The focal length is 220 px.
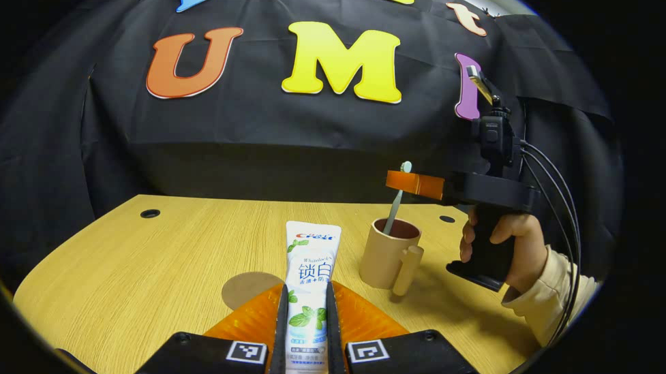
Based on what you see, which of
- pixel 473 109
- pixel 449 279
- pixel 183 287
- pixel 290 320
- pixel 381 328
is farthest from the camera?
pixel 473 109

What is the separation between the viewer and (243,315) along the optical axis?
0.088m

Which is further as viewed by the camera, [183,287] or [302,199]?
[302,199]

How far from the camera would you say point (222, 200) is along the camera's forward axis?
525 millimetres

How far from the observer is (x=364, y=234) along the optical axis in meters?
0.441

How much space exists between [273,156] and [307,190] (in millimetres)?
140

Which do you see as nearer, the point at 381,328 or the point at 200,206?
the point at 381,328

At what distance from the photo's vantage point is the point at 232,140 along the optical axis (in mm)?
493

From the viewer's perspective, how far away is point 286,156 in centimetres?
54.7

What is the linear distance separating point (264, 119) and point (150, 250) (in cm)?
42.3

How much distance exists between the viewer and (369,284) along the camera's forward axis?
28.2 cm

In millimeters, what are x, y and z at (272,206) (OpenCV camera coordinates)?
(-153, 56, 534)

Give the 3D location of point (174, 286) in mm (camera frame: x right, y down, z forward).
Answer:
(-204, 147, 201)

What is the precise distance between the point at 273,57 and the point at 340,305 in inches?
24.38

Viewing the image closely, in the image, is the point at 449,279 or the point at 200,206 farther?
the point at 200,206

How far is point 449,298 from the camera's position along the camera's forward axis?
25.4 centimetres

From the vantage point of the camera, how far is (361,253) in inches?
14.52

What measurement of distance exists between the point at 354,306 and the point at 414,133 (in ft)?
1.996

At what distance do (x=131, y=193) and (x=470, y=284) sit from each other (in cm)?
86.9

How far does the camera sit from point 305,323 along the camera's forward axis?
10.1 cm

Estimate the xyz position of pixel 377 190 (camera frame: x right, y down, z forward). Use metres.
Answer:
(0.134, 0.011, 0.649)

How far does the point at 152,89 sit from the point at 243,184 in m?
0.419

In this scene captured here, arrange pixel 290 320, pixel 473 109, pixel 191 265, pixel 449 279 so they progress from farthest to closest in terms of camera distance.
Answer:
pixel 473 109, pixel 449 279, pixel 191 265, pixel 290 320
